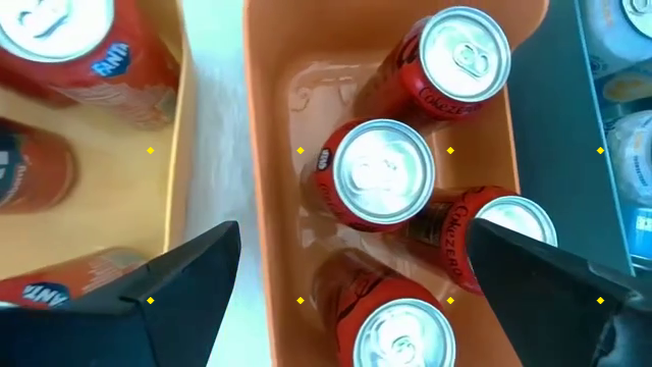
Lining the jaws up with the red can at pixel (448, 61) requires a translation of 5 cm to the right and 6 cm up.
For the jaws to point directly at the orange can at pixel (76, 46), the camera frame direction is up.
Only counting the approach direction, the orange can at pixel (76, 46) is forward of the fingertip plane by 6 cm.
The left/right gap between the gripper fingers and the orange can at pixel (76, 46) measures 12 cm to the left.
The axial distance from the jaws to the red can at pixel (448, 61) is 9 cm.
